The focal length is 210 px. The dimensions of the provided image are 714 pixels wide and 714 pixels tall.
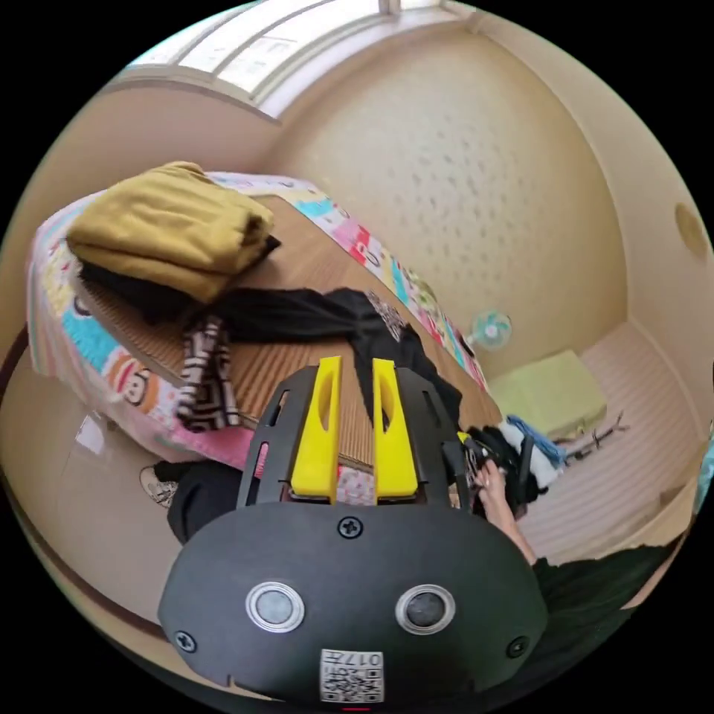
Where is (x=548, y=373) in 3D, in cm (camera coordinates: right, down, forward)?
(253.8, 11.3, 217.3)

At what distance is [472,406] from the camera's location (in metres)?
1.152

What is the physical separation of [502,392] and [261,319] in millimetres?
3045

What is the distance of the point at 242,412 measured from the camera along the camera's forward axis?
0.902ft

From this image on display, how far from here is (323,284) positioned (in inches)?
25.70

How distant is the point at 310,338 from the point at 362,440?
24.9cm

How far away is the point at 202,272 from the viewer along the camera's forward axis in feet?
0.678

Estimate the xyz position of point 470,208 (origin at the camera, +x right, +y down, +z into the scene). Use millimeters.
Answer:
(973, -1393, 1411)

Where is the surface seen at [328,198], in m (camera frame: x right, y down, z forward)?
(-0.274, -1.395, 1.420)

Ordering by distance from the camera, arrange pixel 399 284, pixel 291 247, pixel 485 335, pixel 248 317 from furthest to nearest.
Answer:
pixel 485 335 > pixel 399 284 > pixel 291 247 > pixel 248 317

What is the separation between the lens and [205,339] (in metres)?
0.251

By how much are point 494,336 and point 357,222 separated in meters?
1.670

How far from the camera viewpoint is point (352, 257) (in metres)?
1.003

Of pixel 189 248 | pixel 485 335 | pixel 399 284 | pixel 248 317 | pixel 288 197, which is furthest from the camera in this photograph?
pixel 485 335

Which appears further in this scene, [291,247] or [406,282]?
[406,282]

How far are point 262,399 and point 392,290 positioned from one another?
3.370 ft

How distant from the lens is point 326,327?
19.72 inches

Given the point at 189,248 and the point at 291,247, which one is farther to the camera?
the point at 291,247

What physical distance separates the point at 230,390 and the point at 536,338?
313.7cm

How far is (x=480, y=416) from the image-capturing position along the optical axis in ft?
3.844

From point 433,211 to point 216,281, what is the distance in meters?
1.940

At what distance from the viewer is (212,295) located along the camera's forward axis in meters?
0.234

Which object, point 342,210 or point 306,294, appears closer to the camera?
point 306,294
